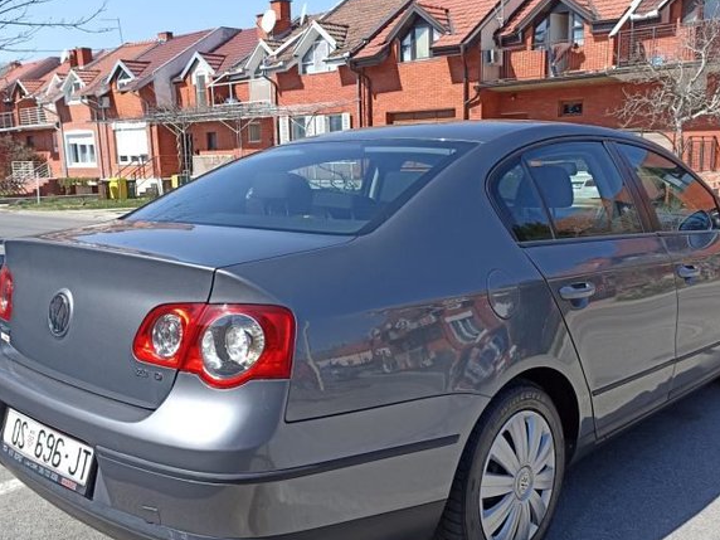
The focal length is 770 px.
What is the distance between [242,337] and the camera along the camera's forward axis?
2.11 meters

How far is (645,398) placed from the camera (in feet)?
11.5

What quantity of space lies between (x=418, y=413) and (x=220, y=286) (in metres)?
0.72

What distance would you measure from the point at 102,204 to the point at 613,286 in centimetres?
3184

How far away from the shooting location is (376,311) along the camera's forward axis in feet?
7.49

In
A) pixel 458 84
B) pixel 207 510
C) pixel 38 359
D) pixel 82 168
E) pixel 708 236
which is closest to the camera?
pixel 207 510

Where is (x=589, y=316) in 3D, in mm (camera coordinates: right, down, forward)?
(914, 186, 3051)

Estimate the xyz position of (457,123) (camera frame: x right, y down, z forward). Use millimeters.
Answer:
(443, -661, 3517)

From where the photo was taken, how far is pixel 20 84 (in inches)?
1985

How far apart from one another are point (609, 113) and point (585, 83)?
4.40ft

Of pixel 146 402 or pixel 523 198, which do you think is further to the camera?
pixel 523 198

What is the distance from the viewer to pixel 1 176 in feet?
151

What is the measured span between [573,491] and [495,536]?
3.11 ft

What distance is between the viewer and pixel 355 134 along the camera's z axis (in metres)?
3.59

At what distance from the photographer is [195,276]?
7.21 ft

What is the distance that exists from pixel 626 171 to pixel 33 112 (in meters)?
51.3

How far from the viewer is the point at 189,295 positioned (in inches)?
86.2

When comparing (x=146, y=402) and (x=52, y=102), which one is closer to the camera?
(x=146, y=402)

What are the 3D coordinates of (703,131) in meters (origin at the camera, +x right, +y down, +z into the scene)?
(9.80, -3.94, 22.13)

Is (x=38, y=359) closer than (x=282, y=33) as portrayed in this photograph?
Yes

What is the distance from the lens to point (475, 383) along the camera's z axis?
8.19ft

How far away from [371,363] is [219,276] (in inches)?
20.0

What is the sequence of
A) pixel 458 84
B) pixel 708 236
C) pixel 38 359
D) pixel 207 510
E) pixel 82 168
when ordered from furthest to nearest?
1. pixel 82 168
2. pixel 458 84
3. pixel 708 236
4. pixel 38 359
5. pixel 207 510
